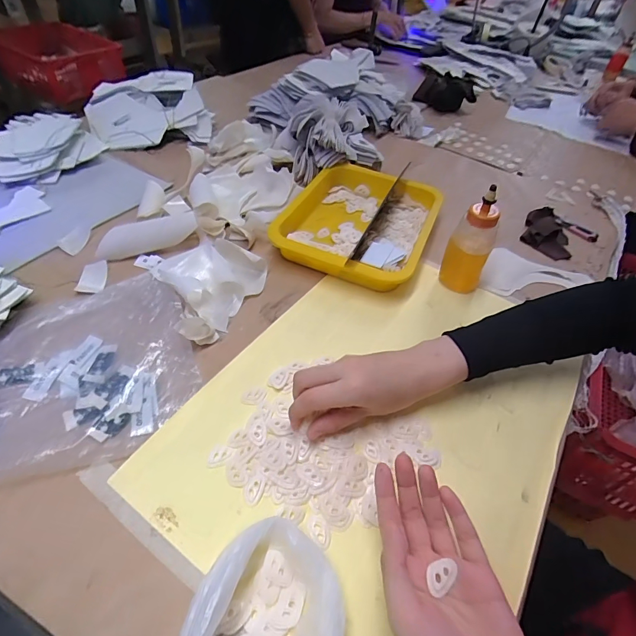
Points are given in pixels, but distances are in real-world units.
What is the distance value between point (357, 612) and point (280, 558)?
65 mm

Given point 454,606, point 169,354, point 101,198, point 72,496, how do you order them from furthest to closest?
1. point 101,198
2. point 169,354
3. point 72,496
4. point 454,606

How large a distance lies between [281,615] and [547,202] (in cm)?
70.8

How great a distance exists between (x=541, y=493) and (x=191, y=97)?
78.2 centimetres

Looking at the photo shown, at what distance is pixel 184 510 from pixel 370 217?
469 millimetres

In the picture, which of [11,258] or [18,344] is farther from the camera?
[11,258]

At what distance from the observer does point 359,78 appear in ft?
2.59

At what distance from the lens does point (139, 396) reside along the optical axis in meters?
0.38

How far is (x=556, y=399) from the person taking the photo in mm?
413

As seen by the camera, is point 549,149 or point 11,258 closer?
point 11,258

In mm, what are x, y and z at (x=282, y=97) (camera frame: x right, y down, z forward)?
(-69, -424, 761)

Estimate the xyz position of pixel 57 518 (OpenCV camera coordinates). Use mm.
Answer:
(-203, 156, 308)

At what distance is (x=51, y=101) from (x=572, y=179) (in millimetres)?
2110

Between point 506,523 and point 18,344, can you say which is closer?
point 506,523

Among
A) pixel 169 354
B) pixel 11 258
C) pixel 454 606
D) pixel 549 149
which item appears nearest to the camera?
pixel 454 606

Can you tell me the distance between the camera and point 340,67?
770 mm

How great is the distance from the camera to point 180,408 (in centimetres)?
36.5

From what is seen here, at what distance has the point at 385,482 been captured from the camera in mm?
298

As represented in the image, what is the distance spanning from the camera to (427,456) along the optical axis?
0.36 meters

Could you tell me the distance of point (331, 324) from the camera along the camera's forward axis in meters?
0.46

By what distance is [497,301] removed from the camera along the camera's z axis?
508 millimetres

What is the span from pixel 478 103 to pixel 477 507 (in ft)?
3.64

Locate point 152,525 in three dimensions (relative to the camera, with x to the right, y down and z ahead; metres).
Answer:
(-0.130, 0.163, 0.311)
